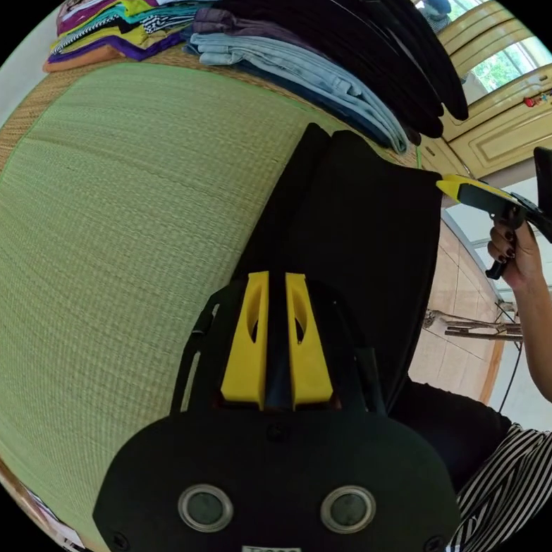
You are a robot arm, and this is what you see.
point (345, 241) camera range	0.22 m
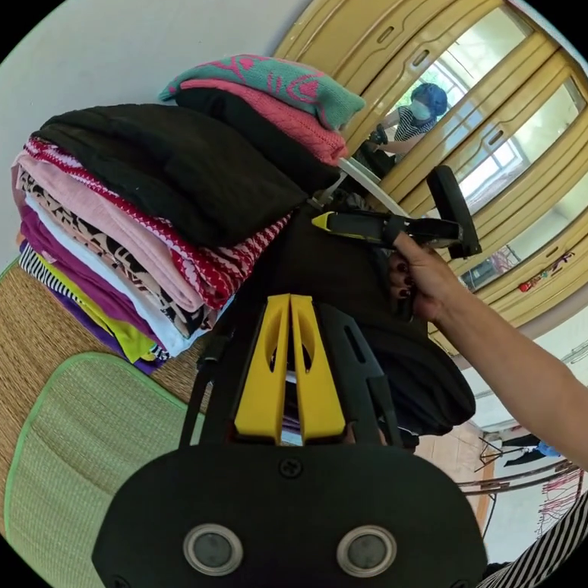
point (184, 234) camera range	0.09 m
